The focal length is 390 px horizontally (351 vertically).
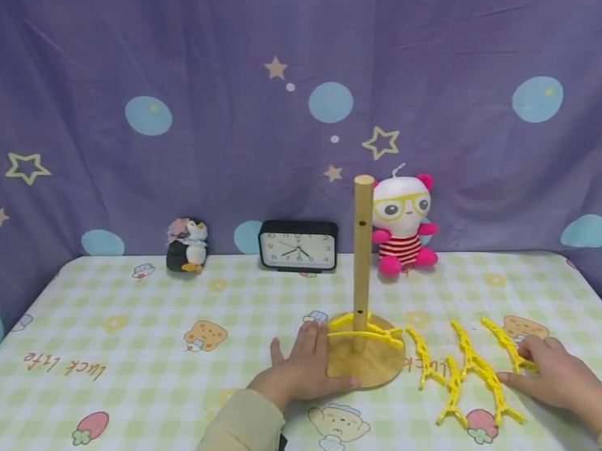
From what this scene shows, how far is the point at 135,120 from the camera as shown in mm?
649

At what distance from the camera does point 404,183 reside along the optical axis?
67.1 centimetres

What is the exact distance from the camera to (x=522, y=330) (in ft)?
2.007

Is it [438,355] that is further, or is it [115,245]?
[115,245]

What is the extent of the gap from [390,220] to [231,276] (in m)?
0.321

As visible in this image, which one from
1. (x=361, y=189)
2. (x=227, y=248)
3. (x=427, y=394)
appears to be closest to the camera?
(x=361, y=189)

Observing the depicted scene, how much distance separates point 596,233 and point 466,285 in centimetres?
25.0

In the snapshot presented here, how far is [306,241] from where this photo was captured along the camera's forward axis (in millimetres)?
715

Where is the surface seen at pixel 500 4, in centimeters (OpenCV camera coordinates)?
(26.8, -33.1, 50.9)

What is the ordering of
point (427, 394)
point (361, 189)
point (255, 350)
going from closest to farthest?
point (361, 189)
point (427, 394)
point (255, 350)

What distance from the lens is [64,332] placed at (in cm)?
65.8

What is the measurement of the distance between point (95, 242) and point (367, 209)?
0.631m

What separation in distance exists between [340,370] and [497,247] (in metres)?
0.430

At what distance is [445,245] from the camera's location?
2.525 feet

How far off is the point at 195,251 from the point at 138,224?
144mm

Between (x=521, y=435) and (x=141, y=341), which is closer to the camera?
(x=521, y=435)

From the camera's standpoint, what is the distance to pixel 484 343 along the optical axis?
1.932 ft

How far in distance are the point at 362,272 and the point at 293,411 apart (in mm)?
237

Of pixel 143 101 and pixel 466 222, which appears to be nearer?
pixel 143 101

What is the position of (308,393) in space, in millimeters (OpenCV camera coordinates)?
(9, 234, 488)

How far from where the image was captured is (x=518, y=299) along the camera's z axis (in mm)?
661

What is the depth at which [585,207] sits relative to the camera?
2.171 feet

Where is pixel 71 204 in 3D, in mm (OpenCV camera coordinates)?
(-439, -46, 751)
